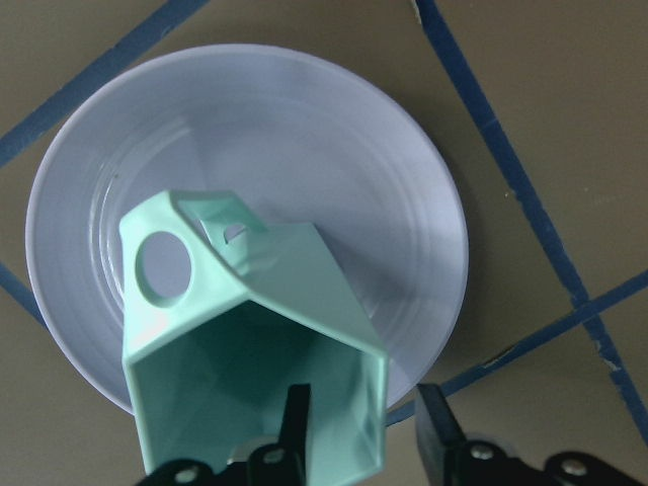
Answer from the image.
Looking at the image, how far left or right of the fingertips is the plate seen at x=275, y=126? Answer: 1.4 inches to the left
From the hand camera, give the plate's vertical offset from the gripper centerline. Answer: 4.1 inches up
How far must the jaws travel forward to reach the level of the plate? Answer: Roughly 2.5 inches
